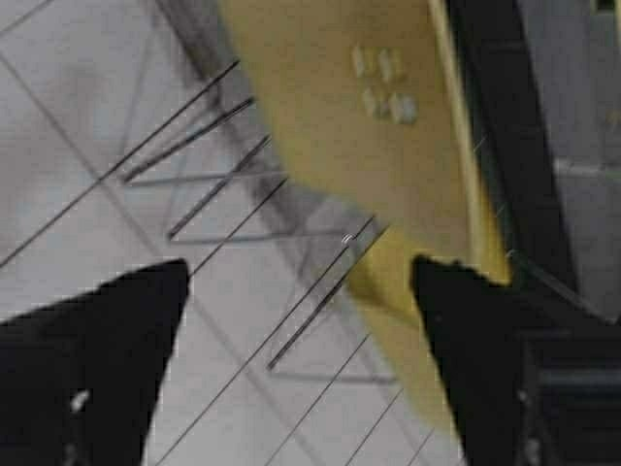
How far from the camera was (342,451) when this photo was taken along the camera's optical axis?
166.1 centimetres

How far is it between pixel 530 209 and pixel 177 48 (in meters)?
1.215

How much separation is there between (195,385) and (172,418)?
0.078m

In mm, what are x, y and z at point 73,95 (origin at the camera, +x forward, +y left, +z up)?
(1039, 383, 255)

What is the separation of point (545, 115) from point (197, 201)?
3.227 feet

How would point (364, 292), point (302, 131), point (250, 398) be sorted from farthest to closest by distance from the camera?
point (250, 398) > point (364, 292) > point (302, 131)

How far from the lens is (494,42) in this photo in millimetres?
1591

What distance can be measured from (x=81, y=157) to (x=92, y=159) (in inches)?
0.71

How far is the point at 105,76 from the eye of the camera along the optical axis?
3.502ft

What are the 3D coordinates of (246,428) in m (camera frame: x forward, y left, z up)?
(1.434, 0.144, -0.387)

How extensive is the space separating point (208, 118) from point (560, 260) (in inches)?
51.14

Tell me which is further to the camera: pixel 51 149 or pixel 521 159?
pixel 521 159

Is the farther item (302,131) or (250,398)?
(250,398)

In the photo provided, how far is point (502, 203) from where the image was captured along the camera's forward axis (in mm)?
1951

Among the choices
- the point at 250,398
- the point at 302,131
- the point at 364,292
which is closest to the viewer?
the point at 302,131

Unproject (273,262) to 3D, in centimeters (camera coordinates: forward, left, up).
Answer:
(137.9, 8.2, -1.8)

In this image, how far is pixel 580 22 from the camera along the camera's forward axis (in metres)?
1.434

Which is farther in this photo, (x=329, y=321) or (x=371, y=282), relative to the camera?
(x=329, y=321)

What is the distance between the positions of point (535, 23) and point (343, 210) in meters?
0.621

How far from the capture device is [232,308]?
1337 mm

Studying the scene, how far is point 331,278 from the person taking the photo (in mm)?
1497

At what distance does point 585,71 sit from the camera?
1.520 meters

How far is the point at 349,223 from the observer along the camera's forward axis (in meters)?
1.504
